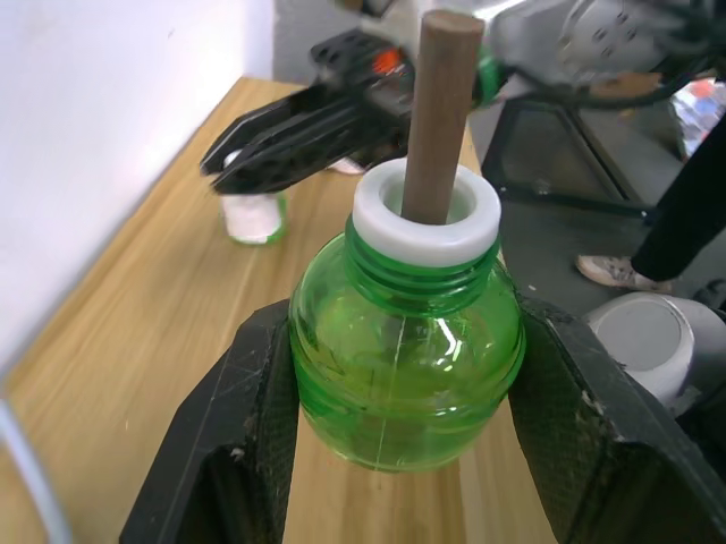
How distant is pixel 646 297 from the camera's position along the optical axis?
32.9cm

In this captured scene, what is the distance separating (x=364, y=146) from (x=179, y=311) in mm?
162

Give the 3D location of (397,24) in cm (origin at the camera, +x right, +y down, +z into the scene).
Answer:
(1.6, -10.7, 19.4)

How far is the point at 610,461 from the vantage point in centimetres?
5.7

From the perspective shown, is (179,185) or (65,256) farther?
(179,185)

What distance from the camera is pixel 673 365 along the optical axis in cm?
30.1

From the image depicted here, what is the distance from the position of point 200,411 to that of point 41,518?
0.188 meters

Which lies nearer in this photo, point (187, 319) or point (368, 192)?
point (368, 192)

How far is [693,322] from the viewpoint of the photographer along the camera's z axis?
307mm

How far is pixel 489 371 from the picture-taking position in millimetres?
74

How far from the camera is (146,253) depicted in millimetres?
318

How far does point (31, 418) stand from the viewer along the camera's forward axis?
0.720 ft

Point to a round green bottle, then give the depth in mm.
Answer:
(405,357), 70 mm

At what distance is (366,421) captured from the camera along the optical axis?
7.5cm

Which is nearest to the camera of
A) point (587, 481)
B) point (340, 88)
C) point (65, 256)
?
point (587, 481)

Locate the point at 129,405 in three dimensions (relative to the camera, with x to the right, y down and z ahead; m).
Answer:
(-0.119, 0.070, 0.231)

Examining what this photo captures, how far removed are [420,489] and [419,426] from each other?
16.7cm

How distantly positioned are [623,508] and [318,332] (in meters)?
0.050
